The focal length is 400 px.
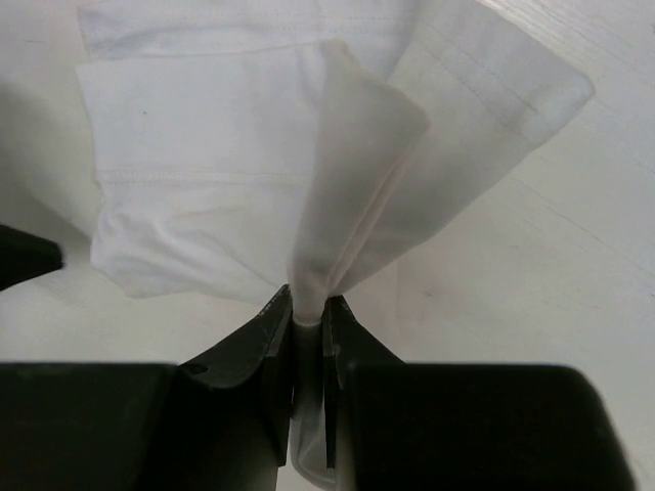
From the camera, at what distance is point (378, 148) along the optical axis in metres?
0.205

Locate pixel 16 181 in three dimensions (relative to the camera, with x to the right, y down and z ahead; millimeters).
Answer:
(-227, -51, 289)

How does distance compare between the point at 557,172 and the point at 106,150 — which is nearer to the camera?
the point at 557,172

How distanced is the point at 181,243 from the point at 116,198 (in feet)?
0.176

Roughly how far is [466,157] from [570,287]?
0.361ft

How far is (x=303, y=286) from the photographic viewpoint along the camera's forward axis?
0.138 m

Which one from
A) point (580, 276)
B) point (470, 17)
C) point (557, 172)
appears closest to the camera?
point (470, 17)

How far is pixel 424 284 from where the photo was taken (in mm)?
263

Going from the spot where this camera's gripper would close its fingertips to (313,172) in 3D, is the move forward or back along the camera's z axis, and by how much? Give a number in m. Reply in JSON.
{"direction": "forward", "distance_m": 0.072}

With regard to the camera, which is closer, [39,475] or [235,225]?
[39,475]

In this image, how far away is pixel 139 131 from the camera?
0.245 m

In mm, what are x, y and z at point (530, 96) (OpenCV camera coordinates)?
(102, -78, 200)

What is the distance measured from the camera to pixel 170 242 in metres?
0.264

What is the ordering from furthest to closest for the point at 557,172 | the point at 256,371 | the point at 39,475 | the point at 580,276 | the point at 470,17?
the point at 580,276
the point at 557,172
the point at 470,17
the point at 256,371
the point at 39,475

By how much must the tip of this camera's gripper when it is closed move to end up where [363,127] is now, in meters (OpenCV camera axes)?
(0.025, -0.080, 0.053)

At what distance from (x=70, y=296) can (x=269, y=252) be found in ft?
0.631

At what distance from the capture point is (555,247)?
0.782ft

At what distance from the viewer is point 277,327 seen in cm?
10.1

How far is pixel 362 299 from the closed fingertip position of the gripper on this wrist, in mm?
131

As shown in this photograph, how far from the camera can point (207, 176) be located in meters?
0.247

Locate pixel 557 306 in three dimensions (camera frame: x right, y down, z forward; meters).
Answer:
(0.146, 0.035, 0.253)

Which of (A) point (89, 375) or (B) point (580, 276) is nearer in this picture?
(A) point (89, 375)

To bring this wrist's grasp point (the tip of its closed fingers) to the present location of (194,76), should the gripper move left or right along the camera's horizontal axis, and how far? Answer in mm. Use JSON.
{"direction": "left", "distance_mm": 69}

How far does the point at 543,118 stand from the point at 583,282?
0.352 ft

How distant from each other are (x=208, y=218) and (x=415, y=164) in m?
0.132

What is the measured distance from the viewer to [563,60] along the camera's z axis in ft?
0.648

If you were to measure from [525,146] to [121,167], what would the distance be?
0.794ft
